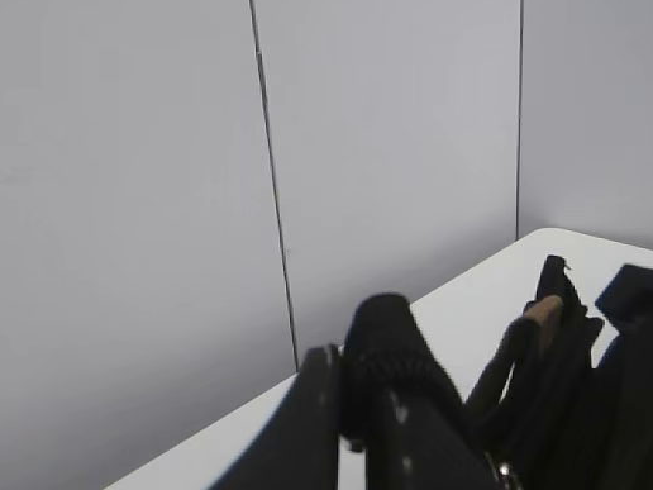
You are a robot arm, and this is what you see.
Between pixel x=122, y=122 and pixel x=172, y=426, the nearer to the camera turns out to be pixel x=122, y=122.
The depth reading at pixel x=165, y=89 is 556 millimetres.
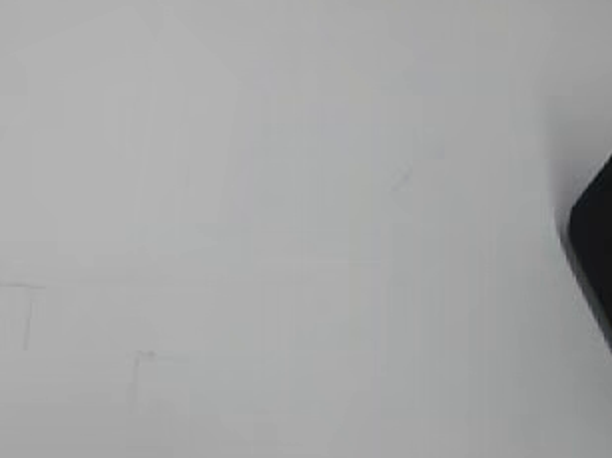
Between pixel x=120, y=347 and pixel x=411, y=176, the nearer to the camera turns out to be pixel x=120, y=347.
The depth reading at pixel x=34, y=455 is 360 millimetres.
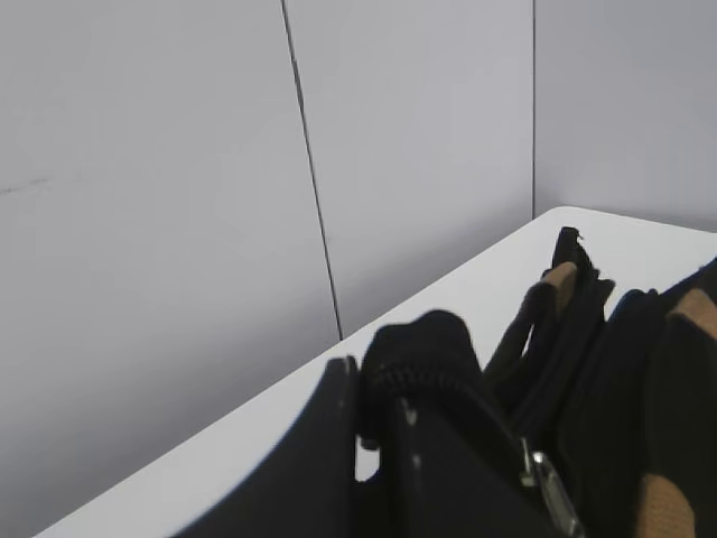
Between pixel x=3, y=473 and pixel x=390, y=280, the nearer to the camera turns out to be pixel x=3, y=473.
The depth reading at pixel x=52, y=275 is 479 millimetres.
